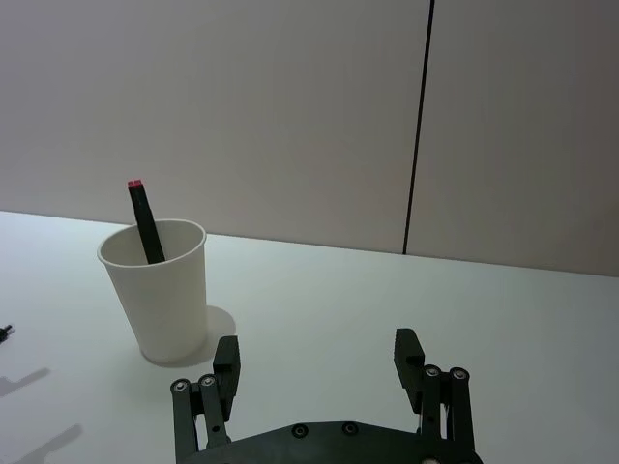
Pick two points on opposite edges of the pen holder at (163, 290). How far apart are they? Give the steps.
Physical span ~ 7.4 cm
Edge pixels: (123, 308), (204, 270)
Span in the image = sqrt((204 - 123)**2 + (308 - 270)**2) = 89 px
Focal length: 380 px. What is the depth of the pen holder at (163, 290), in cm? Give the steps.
Distance from the camera = focal length * physical span / span in the image = 380 * 7.4 / 89 = 31.6 cm
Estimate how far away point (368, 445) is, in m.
0.097
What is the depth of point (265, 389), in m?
0.330
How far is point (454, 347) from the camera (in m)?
0.369
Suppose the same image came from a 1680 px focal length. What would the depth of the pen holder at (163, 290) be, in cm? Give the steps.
Distance from the camera = focal length * physical span / span in the image = 1680 * 7.4 / 89 = 139.7 cm
